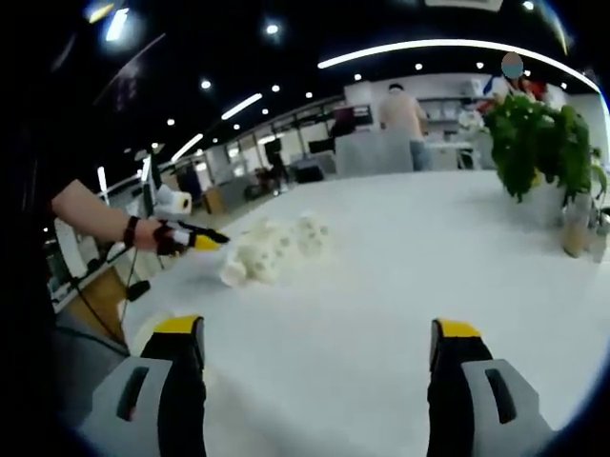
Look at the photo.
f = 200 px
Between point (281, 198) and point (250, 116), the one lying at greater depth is point (250, 116).
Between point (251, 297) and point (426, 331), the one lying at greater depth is point (251, 297).
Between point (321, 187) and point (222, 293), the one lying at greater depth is point (321, 187).
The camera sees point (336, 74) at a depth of 367.5 cm.
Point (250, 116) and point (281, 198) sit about 512.2 cm from each other.
